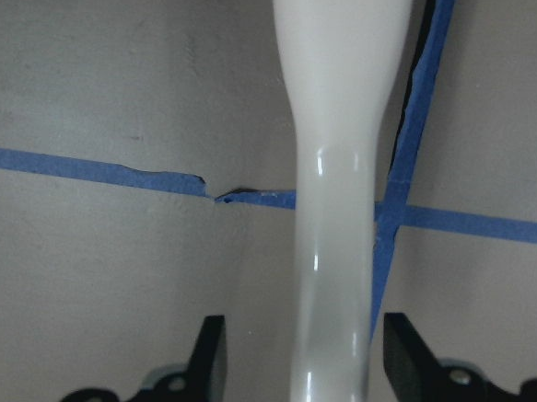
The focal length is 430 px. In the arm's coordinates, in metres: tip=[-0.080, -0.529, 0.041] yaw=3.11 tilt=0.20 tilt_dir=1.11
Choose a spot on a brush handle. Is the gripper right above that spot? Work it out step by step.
Brush handle: pixel (340, 11)
Where the gripper would land: (305, 275)
Gap right in the picture ≈ 0.011 m
Gap up in the picture ≈ 0.112 m
Picture right, in the arm's axes = (cos(yaw), sin(yaw)) = (cos(3.11), sin(3.11)) = (-1.000, 0.032)
Picture up, in the arm's axes = (-sin(yaw), cos(yaw)) = (-0.032, -1.000)
Move = gap right × picture right + gap up × picture up = 0.011 × (-1.000, 0.032) + 0.112 × (-0.032, -1.000) = (-0.015, -0.112) m
Goal = tip + move = (-0.080, -0.529) + (-0.015, -0.112) = (-0.095, -0.641) m
Distance to move = √((-0.015)² + (-0.112)²) = 0.113 m
Lined up (within 0.02 m)? 0.113 ≥ 0.02, so no
